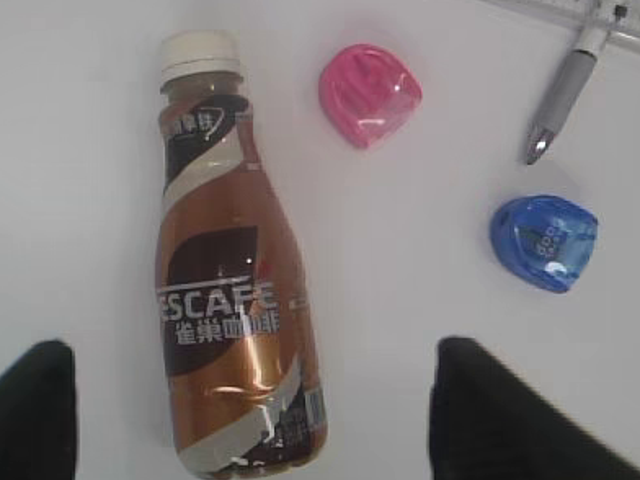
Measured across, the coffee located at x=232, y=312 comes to 5.3 centimeters.
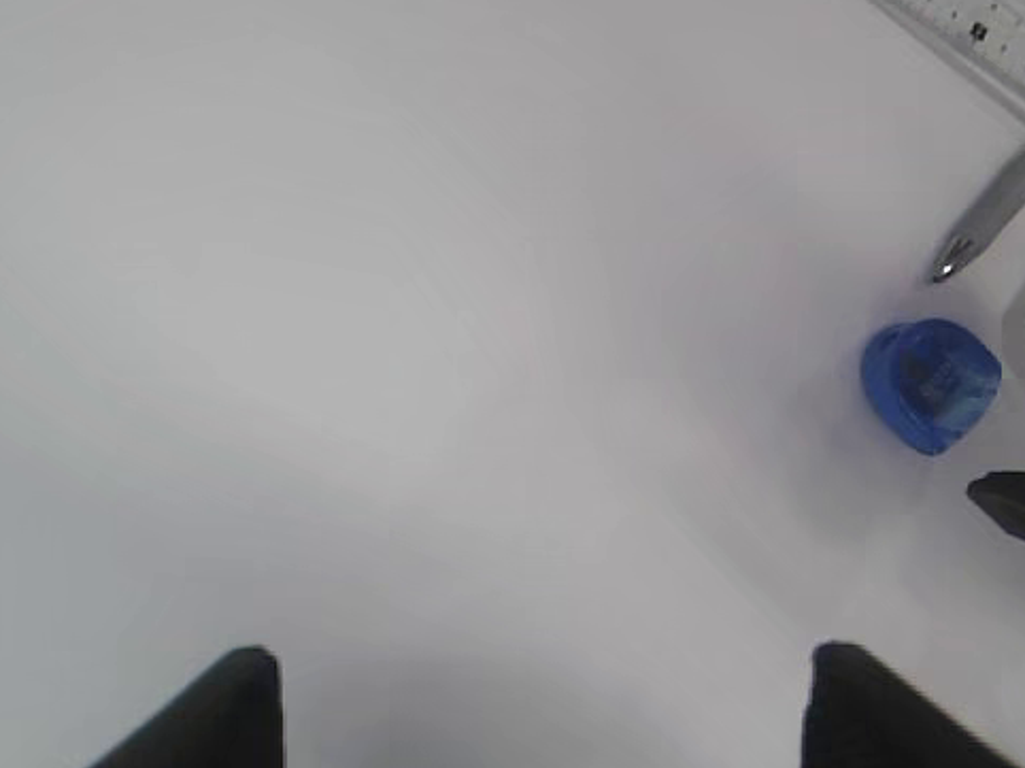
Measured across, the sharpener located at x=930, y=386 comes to 4.0 centimeters.
